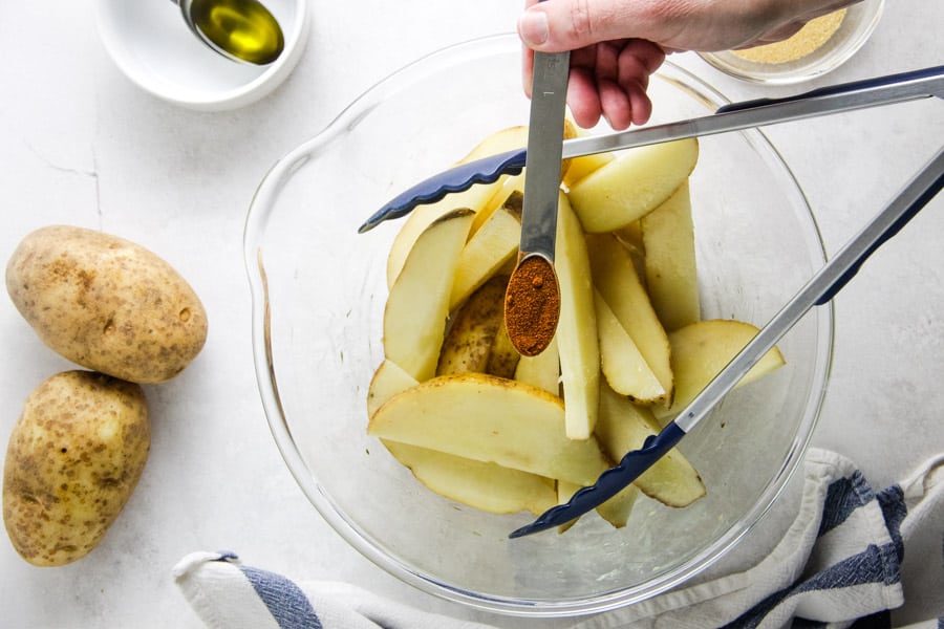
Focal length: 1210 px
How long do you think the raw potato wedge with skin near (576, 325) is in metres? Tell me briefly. Roughly 0.108 m.
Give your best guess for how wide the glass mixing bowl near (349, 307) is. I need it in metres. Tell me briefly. The glass mixing bowl near (349, 307): about 0.285 m.
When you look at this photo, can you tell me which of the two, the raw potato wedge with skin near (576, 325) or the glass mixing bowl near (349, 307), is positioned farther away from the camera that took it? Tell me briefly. Farther: the glass mixing bowl
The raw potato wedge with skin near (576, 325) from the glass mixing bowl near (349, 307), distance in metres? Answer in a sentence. My estimate is 0.139 m.
